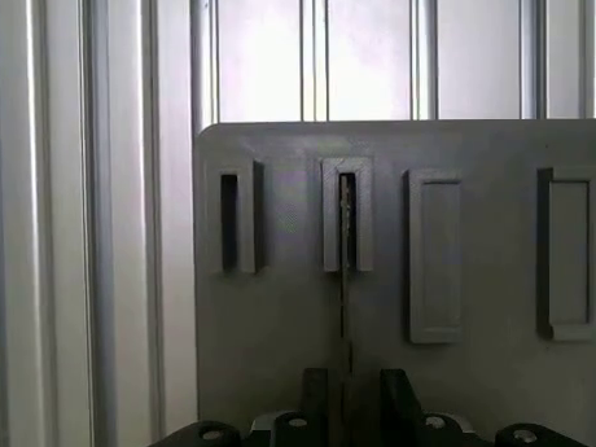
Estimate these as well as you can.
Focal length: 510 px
<question>distance from camera to pixel (329, 245)?</question>
<answer>The depth is 6.3in.</answer>
<question>distance from camera to pixel (244, 160)?</question>
<answer>The depth is 6.2in.</answer>
<question>distance from camera to pixel (467, 174)?</question>
<answer>The depth is 6.9in.</answer>
<question>distance from camera to pixel (412, 368)?</question>
<answer>The depth is 6.9in.</answer>
